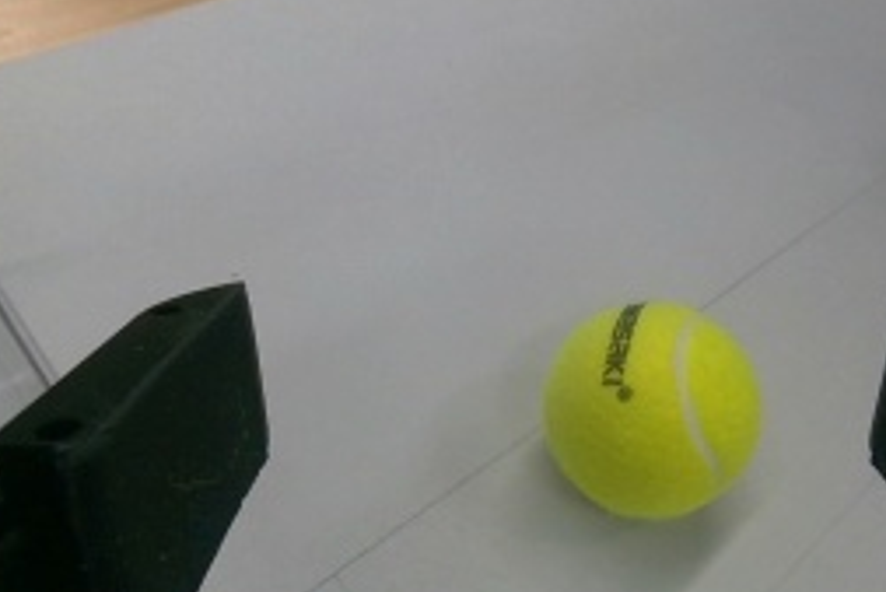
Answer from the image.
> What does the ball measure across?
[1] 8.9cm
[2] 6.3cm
[2] 6.3cm
